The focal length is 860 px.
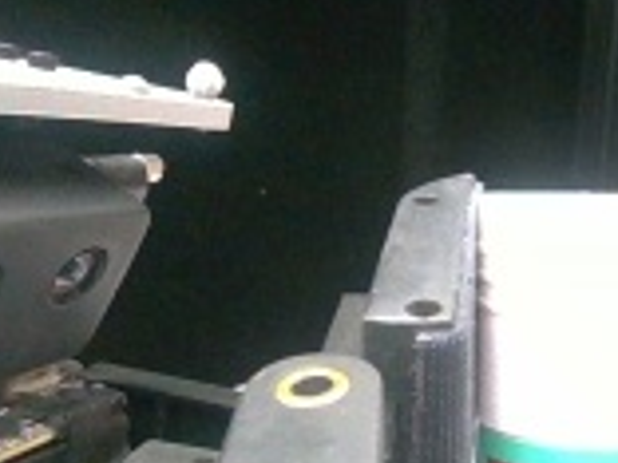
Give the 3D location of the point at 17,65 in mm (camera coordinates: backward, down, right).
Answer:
(-123, -22, -37)

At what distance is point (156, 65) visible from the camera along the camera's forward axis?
1247mm

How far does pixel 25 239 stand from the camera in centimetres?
11.9

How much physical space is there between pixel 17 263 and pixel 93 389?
3.2 centimetres

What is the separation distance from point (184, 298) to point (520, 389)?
4.258 ft

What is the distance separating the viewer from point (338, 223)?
56.46 inches

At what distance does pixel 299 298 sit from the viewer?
1445 millimetres

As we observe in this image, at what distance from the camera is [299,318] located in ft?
4.777

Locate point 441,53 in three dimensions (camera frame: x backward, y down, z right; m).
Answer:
(-1.414, -0.298, 0.223)

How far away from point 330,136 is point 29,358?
4.151ft

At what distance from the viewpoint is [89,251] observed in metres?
0.132

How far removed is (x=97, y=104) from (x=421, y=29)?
1.322m

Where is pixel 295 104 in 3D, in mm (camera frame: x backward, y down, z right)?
(-1346, -195, -15)

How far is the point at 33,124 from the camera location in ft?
0.438

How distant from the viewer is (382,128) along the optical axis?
55.76 inches

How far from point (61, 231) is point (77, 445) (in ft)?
0.109

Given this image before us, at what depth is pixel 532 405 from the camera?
83mm
